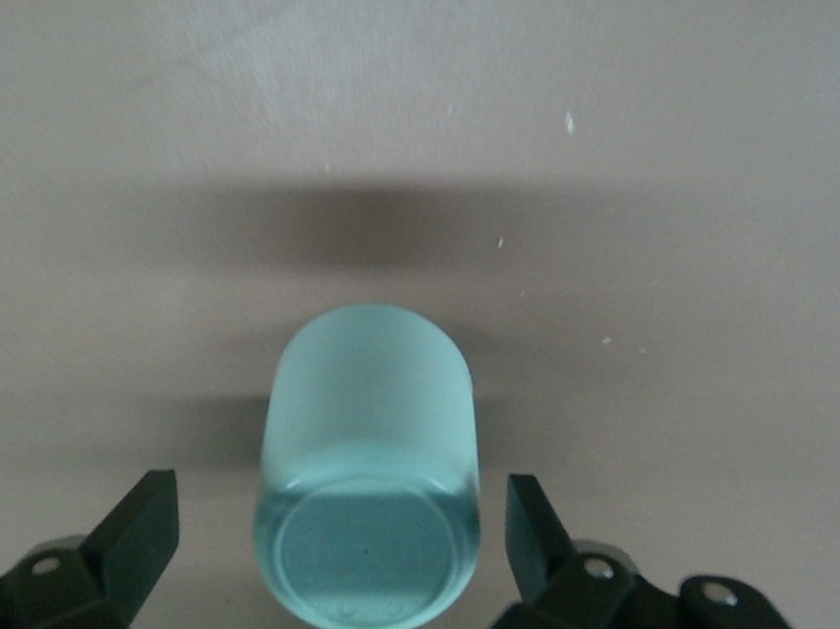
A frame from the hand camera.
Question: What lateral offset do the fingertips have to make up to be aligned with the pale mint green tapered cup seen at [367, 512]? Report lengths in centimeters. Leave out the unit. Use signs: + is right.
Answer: 0.7

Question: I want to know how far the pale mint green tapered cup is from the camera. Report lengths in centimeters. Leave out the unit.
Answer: 12.6

